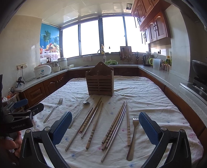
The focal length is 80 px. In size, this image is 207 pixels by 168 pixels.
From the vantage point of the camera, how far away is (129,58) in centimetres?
162.2

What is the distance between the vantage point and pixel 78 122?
259 mm

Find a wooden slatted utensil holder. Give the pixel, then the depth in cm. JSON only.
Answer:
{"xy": [100, 81], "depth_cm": 42.1}

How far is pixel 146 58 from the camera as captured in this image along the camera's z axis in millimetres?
1270

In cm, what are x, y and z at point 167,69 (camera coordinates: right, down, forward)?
(85.8, -25.7, 82.5)

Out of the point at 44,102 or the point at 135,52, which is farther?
the point at 135,52

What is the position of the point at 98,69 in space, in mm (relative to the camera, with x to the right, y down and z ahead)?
(-41, -117, 462)

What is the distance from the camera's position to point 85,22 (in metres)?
1.694

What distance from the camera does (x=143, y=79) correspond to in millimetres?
652

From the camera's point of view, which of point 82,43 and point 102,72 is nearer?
point 102,72

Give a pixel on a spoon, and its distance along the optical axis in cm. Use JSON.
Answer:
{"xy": [86, 103], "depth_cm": 37.1}

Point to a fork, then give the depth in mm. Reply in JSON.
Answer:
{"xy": [54, 110], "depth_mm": 321}

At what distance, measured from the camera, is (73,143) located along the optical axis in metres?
0.174

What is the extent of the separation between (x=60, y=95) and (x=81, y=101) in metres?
0.191

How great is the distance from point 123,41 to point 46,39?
2.083 metres

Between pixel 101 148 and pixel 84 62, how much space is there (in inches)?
82.09

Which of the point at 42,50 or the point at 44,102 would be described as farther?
the point at 42,50

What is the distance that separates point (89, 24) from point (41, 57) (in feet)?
5.324

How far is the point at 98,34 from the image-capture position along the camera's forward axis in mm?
1849

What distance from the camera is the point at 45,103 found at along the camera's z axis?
37.1cm
